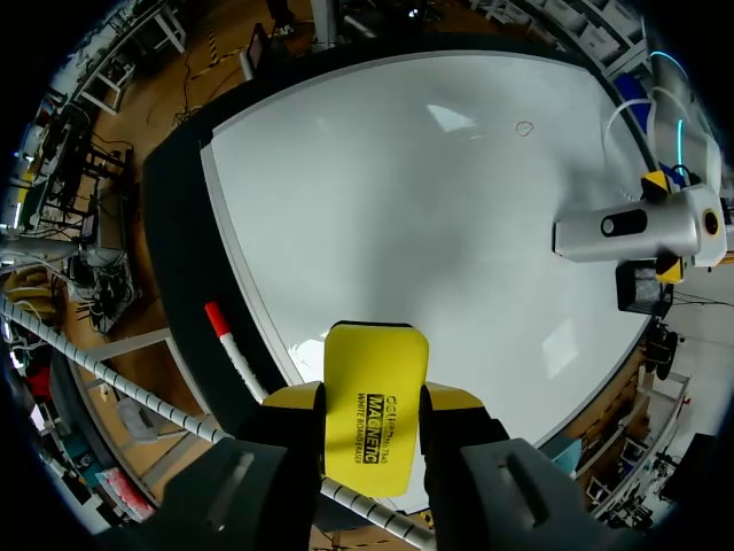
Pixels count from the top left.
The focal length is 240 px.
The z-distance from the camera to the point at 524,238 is 22.6 centimeters.
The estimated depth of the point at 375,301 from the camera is 22.2 centimeters.
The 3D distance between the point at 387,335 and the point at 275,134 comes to 24.7 centimeters.
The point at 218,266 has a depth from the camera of 21.9 centimeters.
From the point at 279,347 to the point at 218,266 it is 10.8 centimeters.
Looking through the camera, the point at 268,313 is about 22.0 centimeters away.
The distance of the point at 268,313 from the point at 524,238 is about 28.1 centimeters.
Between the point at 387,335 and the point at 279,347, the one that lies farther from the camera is the point at 279,347.
